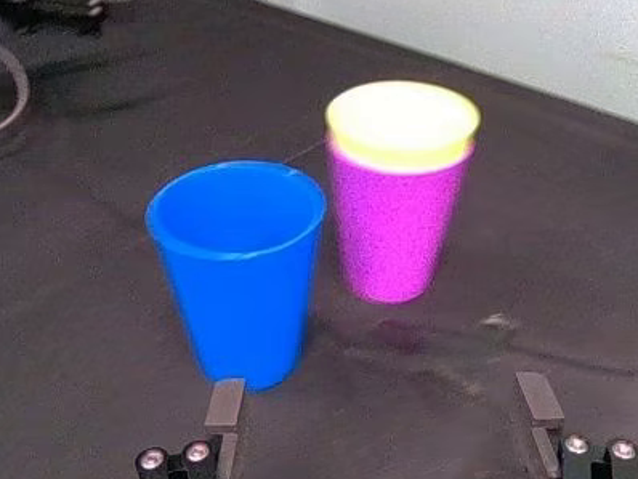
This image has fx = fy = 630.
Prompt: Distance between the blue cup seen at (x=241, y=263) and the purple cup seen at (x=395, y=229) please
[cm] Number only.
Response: 8.9

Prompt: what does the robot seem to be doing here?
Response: it looks like it's stacking or nesting cups.

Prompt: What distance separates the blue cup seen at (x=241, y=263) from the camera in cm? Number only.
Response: 21.4

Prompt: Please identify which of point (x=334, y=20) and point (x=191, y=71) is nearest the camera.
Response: point (x=191, y=71)

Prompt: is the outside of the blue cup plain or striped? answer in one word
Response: plain

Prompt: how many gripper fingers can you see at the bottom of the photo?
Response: two fingers

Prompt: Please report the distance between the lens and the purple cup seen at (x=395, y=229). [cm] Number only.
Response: 27.8

